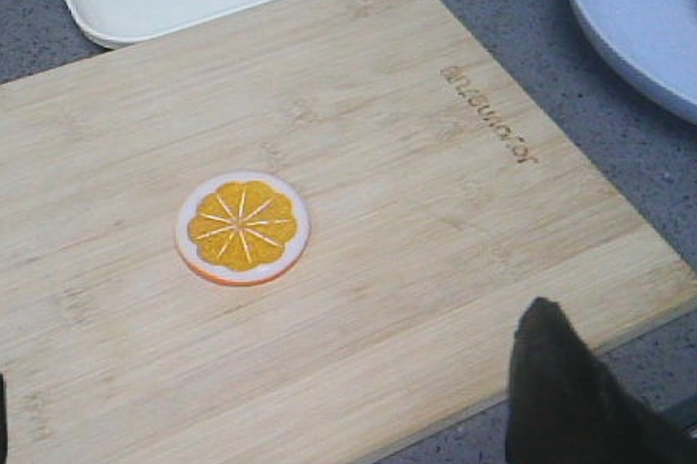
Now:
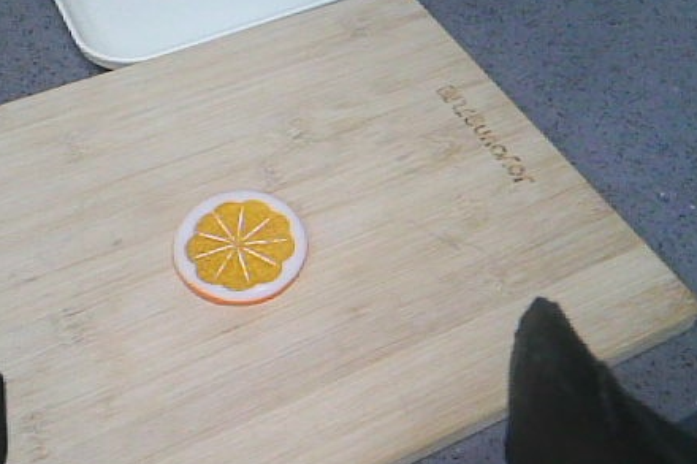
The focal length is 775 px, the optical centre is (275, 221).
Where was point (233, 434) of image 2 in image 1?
[235, 414]
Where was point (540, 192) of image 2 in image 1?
[544, 173]
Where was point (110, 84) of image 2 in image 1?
[111, 64]
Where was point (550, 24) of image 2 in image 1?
[555, 4]
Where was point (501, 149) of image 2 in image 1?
[505, 130]
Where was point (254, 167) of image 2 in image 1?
[256, 147]
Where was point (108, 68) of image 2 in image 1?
[109, 48]
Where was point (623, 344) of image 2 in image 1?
[626, 324]
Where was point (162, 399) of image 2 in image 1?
[164, 379]
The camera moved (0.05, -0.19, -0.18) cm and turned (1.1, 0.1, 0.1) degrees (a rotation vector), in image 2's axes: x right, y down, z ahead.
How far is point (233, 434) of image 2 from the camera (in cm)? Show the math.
Match in image 1: (235, 414)
Lens distortion: small
With the camera's turn undone = (235, 414) rotated by (-1.1, -0.1, -0.1) degrees = (234, 430)
Disparity in y = 430 - 434 = -4 px, too small to triangulate
Depth by eye ~ 28.6 cm
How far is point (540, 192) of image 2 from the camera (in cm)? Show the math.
Match in image 1: (544, 173)
Lens distortion: small
With the camera's turn undone = (544, 173) rotated by (-1.1, -0.1, -0.1) degrees = (542, 187)
Disparity in y = 187 - 192 = -5 px, too small to triangulate
Depth by eye ~ 34.9 cm
